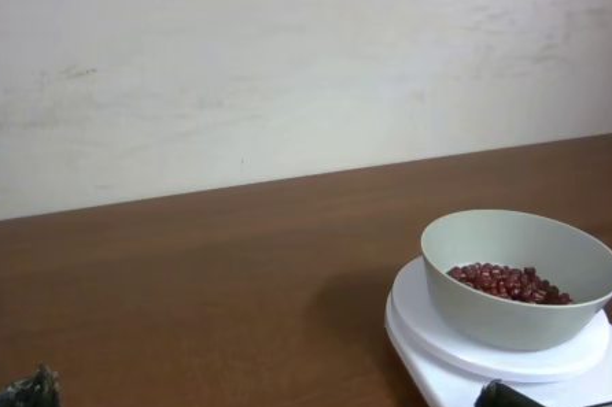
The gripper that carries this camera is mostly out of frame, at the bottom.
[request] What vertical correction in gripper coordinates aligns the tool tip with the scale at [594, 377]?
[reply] Down 4.9 inches
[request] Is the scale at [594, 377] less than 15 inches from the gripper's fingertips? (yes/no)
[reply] Yes
